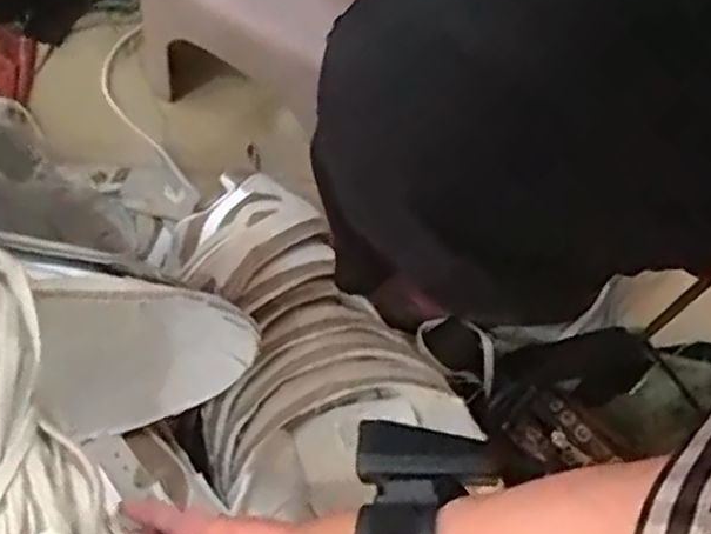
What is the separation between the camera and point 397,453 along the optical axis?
40.1 centimetres

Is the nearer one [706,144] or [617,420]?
[706,144]

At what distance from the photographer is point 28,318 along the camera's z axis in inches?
15.04

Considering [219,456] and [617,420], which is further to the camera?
[617,420]

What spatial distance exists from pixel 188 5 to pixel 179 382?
38.4 centimetres

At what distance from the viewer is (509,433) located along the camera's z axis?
1.839 feet

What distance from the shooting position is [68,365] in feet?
1.58

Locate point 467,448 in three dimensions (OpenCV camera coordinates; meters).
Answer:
(0.054, 0.088, 0.396)

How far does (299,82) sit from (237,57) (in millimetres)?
68

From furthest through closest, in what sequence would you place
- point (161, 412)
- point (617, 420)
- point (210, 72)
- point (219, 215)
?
point (210, 72) → point (617, 420) → point (219, 215) → point (161, 412)

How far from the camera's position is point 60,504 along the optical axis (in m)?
0.39

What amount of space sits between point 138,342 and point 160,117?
0.35m

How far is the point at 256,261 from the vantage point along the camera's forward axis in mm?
561

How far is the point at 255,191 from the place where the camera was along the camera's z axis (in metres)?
0.59

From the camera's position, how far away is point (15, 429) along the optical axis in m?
0.38

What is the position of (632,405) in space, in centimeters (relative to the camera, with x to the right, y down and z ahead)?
(23.2, 11.5, 68.2)

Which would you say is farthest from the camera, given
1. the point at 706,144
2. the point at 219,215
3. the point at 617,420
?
the point at 617,420

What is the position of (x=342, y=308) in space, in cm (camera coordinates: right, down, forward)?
(-1.0, 3.0, 58.8)

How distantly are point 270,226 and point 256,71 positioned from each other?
0.28 metres

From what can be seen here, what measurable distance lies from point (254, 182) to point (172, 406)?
0.18 metres

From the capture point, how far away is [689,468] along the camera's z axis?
0.31m

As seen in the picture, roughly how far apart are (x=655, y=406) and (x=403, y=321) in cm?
22.1

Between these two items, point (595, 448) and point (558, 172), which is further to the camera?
point (595, 448)
